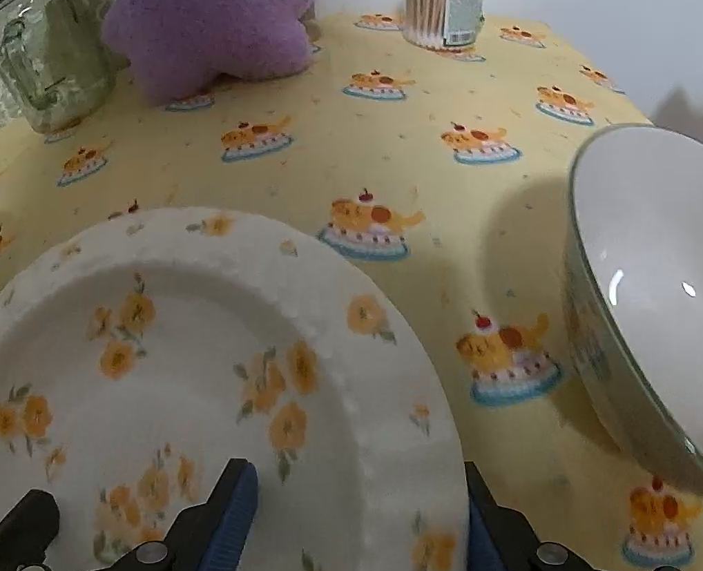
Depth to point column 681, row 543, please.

9.8 cm.

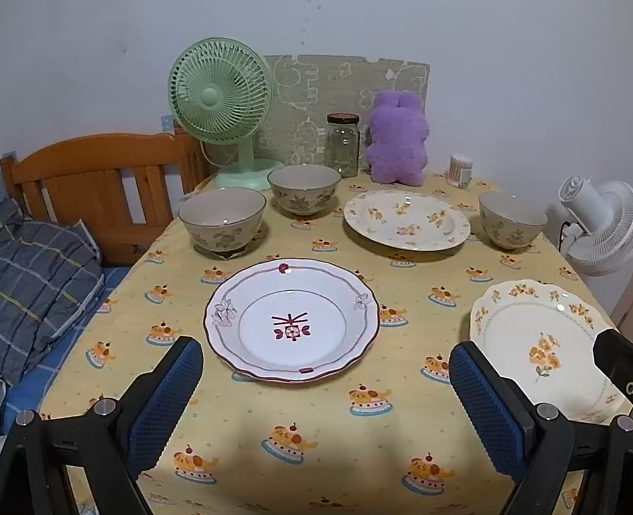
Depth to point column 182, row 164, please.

77.7 cm.

